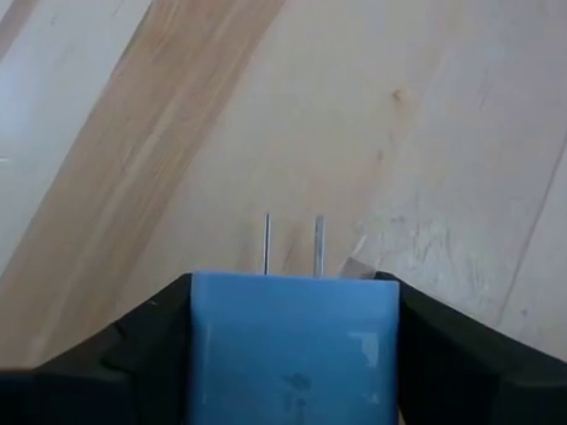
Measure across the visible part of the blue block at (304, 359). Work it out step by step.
Real size ≈ 4.2 cm
Edges: (191, 357), (396, 361)
Size in pixels = √((396 - 191)² + (361 - 357)²) = 205 px
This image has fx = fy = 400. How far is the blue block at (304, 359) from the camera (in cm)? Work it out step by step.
Distance from the camera = focal length × real size / size in pixels = 400 × 4.2 / 205 = 8.2 cm
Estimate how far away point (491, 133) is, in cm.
11.3
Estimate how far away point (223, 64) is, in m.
0.120
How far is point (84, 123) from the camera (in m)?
0.120
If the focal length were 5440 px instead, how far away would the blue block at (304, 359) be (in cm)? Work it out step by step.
Distance from the camera = focal length × real size / size in pixels = 5440 × 4.2 / 205 = 111.5 cm
